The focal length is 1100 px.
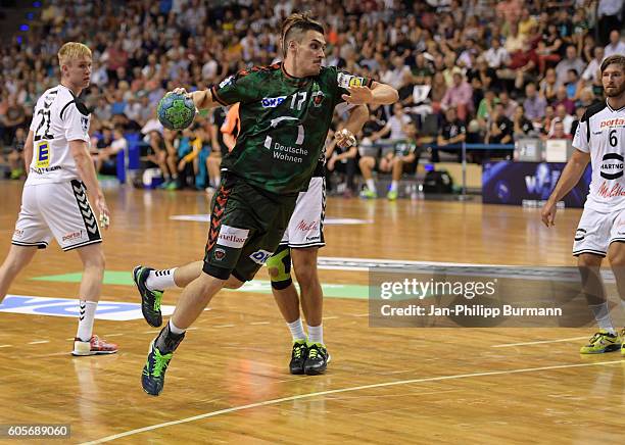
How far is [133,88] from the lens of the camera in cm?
3122

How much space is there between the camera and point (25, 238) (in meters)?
8.00

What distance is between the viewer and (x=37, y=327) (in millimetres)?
8828

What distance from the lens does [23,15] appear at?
40031 mm

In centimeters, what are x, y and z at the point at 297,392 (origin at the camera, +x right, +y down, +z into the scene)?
(-9, 100, 645)

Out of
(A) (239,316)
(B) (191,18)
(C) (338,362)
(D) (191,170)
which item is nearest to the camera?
(C) (338,362)

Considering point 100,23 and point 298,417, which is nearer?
point 298,417

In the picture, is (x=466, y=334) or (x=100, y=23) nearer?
(x=466, y=334)

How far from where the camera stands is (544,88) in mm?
22484

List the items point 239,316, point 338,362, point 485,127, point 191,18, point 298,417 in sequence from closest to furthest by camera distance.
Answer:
point 298,417 < point 338,362 < point 239,316 < point 485,127 < point 191,18

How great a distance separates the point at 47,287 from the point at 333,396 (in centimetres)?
557

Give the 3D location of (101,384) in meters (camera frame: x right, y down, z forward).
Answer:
(-1.28, 0.99, 6.70)

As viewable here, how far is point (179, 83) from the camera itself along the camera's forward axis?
29.8 metres

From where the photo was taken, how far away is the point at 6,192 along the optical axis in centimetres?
2694

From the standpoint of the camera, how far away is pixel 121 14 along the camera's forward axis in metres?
36.1

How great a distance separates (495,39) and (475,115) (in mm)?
1810

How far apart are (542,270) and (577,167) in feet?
12.8

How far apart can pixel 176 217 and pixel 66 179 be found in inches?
451

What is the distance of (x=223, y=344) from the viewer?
8.07 metres

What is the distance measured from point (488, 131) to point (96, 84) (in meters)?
14.7

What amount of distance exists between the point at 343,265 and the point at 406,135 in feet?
37.4

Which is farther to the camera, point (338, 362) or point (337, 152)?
point (337, 152)

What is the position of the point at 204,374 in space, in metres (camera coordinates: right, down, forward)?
(-0.68, 0.96, 6.98)
